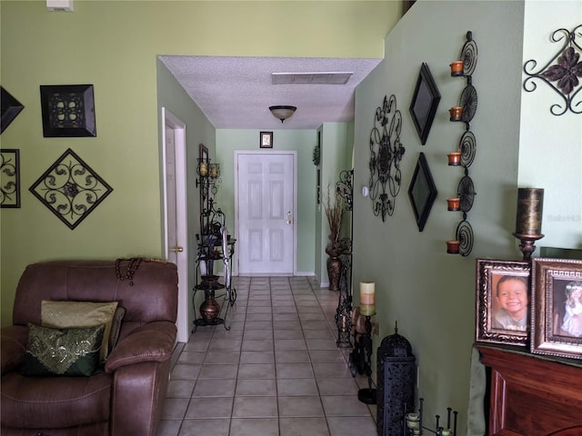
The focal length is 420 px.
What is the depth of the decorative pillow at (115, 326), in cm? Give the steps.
Endpoints: (122, 306), (109, 353)
Physical span ≈ 28.1 cm
Apparent span = √((122 - 109)² + (353 - 306)²) = 49 px
Depth = focal length · physical span / apparent span = 420 · 28.1 / 49 = 240.9 cm
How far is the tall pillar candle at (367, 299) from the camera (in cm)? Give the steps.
Endpoints: (367, 281), (367, 316)
Physical span ≈ 23.8 cm
Apparent span = 316 - 281 = 35 px
Depth = focal length · physical span / apparent span = 420 · 23.8 / 35 = 285.6 cm
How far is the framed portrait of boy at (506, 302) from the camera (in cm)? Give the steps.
Endpoints: (503, 260), (501, 344)
Physical span ≈ 25.1 cm
Apparent span = √((503 - 501)² + (344 - 260)²) = 84 px
Depth = focal length · physical span / apparent span = 420 · 25.1 / 84 = 125.5 cm
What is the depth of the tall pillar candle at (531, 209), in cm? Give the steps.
Endpoints: (530, 187), (528, 235)
Physical span ≈ 14.7 cm
Apparent span = √((530 - 528)² + (235 - 187)²) = 48 px
Depth = focal length · physical span / apparent span = 420 · 14.7 / 48 = 128.6 cm
